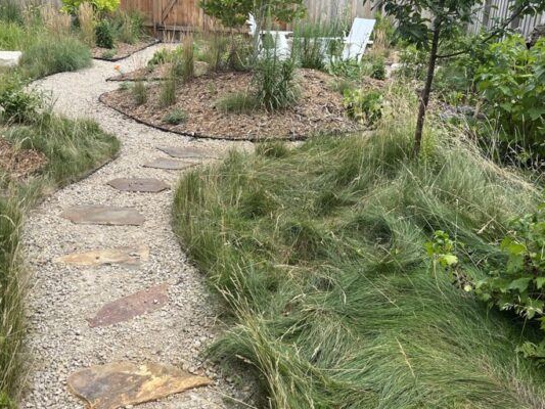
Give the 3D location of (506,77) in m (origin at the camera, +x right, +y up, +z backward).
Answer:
(1.62, 0.88, -4.00)

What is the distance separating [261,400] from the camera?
6.36ft

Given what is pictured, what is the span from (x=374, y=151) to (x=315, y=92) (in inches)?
90.5

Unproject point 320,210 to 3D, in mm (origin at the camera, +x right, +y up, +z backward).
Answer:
(270, -32, -3260)

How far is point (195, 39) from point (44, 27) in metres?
2.92

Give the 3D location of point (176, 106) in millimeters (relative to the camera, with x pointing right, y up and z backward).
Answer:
(-951, 966, -5732)

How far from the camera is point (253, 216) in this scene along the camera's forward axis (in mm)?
3207

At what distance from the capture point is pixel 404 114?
430 centimetres

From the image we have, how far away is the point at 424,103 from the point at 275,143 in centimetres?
117

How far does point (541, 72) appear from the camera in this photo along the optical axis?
12.3 ft

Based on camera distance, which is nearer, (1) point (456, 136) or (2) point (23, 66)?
(1) point (456, 136)

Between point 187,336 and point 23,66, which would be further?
point 23,66

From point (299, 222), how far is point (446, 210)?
0.75m

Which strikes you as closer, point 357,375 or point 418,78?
point 357,375

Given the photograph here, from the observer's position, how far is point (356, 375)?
1.96 metres

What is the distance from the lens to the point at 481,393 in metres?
1.86

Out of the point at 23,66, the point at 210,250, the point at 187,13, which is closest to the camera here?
the point at 210,250

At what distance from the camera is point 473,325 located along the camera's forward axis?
7.13 feet

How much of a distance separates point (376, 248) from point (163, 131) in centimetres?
305

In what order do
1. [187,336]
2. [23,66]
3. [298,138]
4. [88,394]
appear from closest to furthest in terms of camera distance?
[88,394], [187,336], [298,138], [23,66]

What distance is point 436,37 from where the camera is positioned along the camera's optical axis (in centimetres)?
339

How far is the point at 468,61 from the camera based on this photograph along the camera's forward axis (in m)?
4.64

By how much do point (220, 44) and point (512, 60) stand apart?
11.5ft
